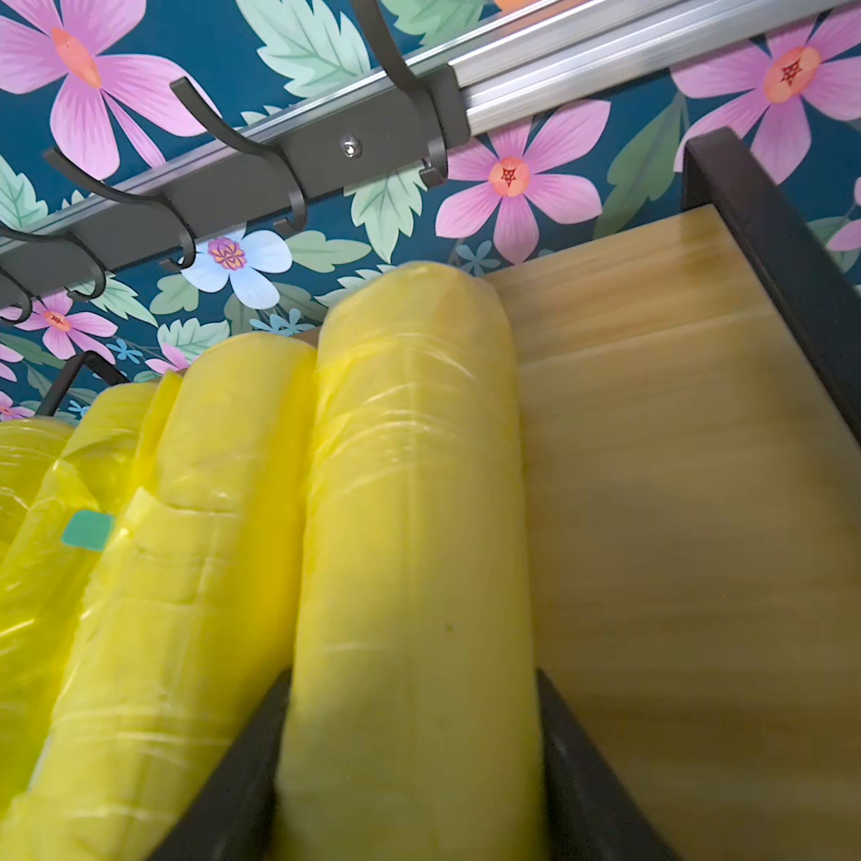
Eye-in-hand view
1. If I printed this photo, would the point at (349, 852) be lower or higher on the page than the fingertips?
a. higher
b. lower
b. lower
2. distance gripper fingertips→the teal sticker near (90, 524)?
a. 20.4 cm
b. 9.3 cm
b. 9.3 cm
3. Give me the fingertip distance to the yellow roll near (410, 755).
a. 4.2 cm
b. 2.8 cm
b. 2.8 cm
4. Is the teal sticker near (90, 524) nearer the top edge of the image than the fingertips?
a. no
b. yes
b. yes
